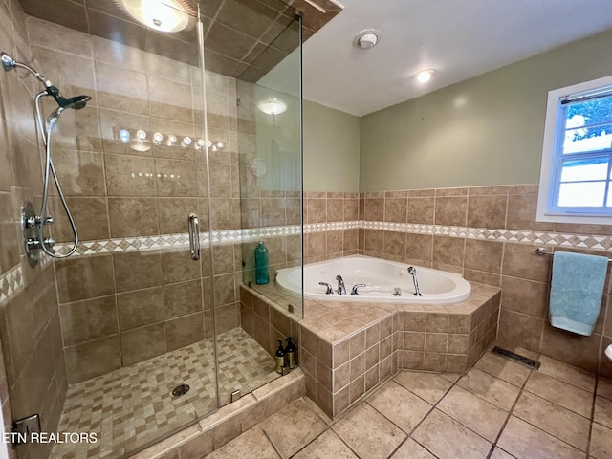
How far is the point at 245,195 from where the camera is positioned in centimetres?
213

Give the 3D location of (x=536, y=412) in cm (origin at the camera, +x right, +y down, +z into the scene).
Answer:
(134, 106, 133)

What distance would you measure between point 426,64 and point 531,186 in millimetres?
1275

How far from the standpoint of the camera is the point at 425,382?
1562 millimetres

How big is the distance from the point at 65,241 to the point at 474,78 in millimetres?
3373

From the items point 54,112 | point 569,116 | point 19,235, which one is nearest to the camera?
point 19,235

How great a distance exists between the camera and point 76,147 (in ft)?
4.75

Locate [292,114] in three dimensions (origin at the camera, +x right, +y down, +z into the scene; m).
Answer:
(-0.12, -0.97, 1.92)

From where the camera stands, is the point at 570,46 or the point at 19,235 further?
the point at 570,46

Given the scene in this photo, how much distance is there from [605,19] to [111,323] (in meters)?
3.72

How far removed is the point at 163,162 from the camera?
5.71ft

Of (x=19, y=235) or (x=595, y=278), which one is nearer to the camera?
(x=19, y=235)

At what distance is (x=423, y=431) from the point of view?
1.22 m

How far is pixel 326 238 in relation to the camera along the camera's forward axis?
2748 millimetres

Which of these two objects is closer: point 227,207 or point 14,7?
point 14,7

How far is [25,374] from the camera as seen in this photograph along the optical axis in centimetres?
94

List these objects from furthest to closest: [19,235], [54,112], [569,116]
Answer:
[569,116] → [54,112] → [19,235]

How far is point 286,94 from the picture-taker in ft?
6.27

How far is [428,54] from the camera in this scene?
171cm

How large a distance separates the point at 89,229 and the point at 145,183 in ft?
1.51

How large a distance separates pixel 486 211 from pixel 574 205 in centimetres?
51

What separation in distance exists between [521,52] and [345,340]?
2398 mm

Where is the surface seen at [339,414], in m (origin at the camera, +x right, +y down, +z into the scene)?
(0.20, 1.07, 1.32)
